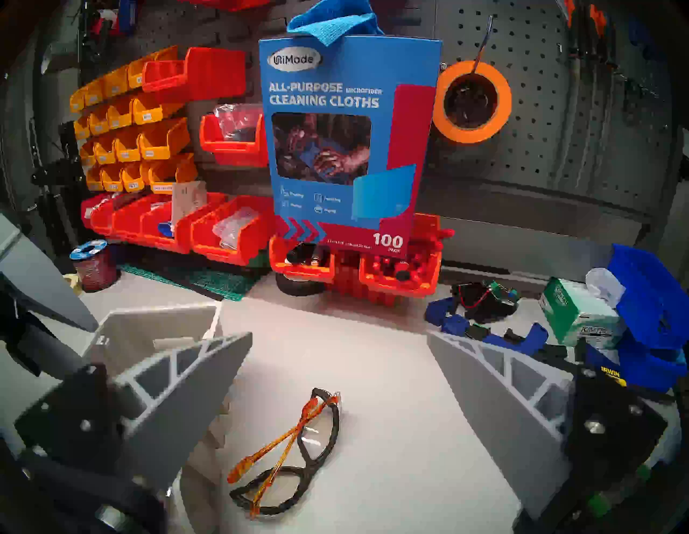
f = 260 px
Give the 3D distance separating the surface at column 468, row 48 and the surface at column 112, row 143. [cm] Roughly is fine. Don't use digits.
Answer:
Seventy-five centimetres.
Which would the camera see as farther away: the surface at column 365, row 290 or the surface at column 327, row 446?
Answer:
The surface at column 365, row 290.
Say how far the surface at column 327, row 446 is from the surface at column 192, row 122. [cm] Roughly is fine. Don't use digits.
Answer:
Sixty-three centimetres.
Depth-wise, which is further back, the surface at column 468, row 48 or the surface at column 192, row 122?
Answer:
The surface at column 192, row 122.
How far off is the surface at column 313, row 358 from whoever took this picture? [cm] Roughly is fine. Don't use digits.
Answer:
Thirty-eight centimetres.
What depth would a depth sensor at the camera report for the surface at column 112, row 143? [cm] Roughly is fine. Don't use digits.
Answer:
Fifty-two centimetres.
